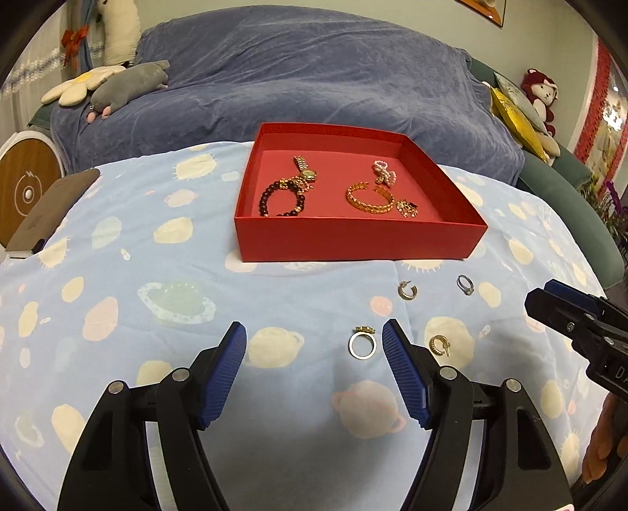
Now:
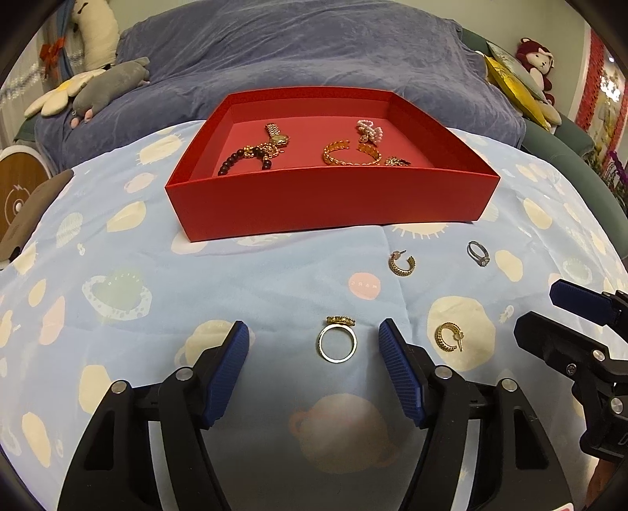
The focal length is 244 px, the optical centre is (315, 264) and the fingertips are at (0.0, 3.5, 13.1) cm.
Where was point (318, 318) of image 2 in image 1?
[349, 327]
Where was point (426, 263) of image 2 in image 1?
[425, 291]
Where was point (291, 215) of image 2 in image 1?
[328, 250]
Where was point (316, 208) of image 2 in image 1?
[348, 246]
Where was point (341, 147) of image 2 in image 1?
[361, 187]
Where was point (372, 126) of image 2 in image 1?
[386, 168]
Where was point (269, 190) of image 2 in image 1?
[312, 231]
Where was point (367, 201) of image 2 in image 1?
[385, 244]
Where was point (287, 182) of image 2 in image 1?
[326, 227]
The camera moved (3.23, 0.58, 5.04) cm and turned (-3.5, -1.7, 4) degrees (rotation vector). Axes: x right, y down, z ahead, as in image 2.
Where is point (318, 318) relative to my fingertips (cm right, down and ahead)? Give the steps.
Match in image 1: (349, 327)
Lens distortion: small
With the camera's turn undone = (349, 327) rotated by (3.5, 1.7, -4) degrees = (360, 309)
Shift in x = 360 - 318 = 42 px
Pixels from centre = 360 - 315 = 45 px
Depth = (focal length * move right - pixels from centre * move ahead) / shift = (244 * 3.23 - 45 * 5.04) / 42 = (788.12 - 226.8) / 42 = 561.32 / 42 = 13.4 cm
Right of the camera = (x - centre x) * depth / focal length = (318 - 315) * 13.4 / 244 = 0.2 cm
Down from the camera = (y - centre y) * depth / focal length = (318 - 264) * 13.4 / 244 = 3.0 cm
From the fingertips = (right, down, depth) - fingertips = (0.2, 3.0, 13.4) - (0.0, 3.5, 13.1) = (0.2, -0.5, 0.3) cm
Would closing now pinch that exact spot? yes
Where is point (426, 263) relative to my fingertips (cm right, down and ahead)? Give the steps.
Match in image 1: (425, 291)
Lens distortion: small
With the camera's turn undone = (425, 291) rotated by (3.5, 1.7, -4) degrees = (434, 268)
Shift in x = 434 - 426 = 8 px, too small to triangulate
Depth by eye: about 15.6 cm
Right of the camera: about 7.6 cm
Down from the camera: about -0.1 cm
From the fingertips = (right, down, depth) - fingertips = (7.6, -0.1, 15.6) - (0.0, 3.5, 13.1) = (7.6, -3.6, 2.5) cm
Would closing now pinch that exact spot? no
